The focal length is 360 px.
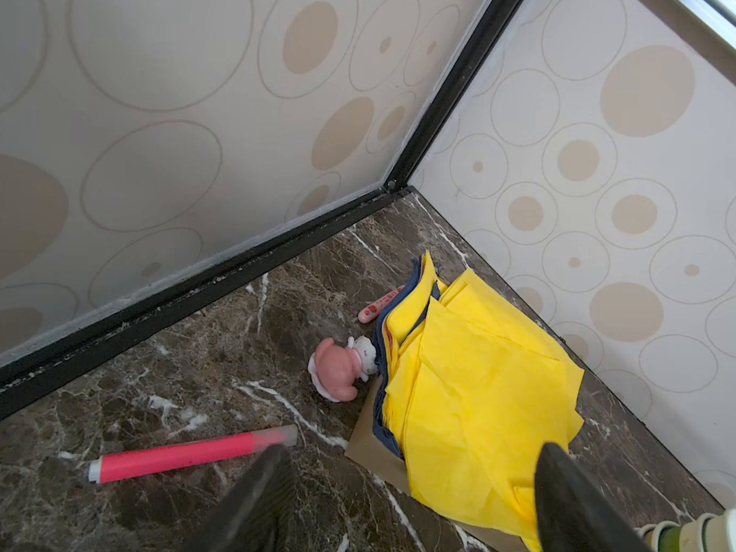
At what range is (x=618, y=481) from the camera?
471 mm

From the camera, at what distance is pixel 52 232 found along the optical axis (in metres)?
0.266

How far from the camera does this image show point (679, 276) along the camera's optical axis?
490 mm

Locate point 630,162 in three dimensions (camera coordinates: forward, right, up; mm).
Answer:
(470, 376, 152)

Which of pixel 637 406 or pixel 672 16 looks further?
pixel 637 406

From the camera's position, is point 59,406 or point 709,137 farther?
point 709,137

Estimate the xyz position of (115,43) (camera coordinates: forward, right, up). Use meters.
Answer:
(0.203, -0.131, 0.115)

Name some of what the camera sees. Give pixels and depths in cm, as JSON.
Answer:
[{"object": "yellow napkins", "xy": [480, 402], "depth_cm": 37.1}, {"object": "pink figurine", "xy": [340, 371], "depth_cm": 34.6}, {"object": "pink marker", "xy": [190, 454], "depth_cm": 28.3}]

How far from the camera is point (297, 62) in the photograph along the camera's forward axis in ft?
1.002

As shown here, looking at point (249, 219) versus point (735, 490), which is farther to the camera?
point (735, 490)

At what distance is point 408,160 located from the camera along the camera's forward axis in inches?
25.64

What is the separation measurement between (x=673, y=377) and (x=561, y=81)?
0.485 meters

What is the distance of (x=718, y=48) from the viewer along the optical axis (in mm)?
371

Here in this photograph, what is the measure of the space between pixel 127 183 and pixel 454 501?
1.083 feet

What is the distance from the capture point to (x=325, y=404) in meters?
0.356

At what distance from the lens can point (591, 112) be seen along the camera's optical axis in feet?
1.556

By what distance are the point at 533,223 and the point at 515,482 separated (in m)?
0.389

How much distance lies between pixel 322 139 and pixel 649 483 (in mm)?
639
